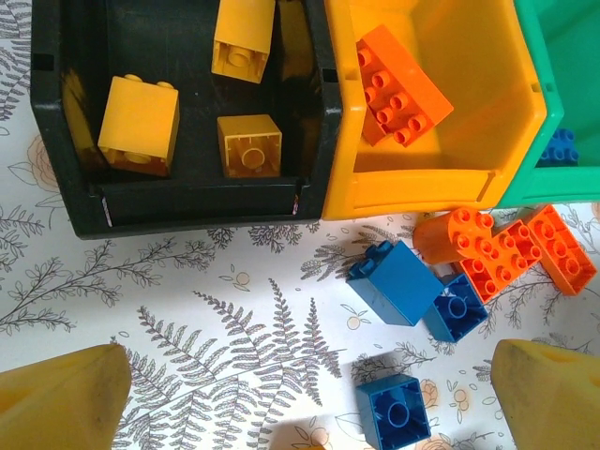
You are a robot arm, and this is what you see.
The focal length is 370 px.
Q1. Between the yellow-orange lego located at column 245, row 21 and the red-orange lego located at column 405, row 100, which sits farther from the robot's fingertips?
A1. The yellow-orange lego.

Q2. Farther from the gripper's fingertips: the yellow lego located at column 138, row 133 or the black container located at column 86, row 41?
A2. The black container.

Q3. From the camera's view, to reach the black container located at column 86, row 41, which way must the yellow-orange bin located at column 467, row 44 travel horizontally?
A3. Left.

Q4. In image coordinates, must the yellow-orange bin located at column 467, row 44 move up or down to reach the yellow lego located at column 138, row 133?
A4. Down.

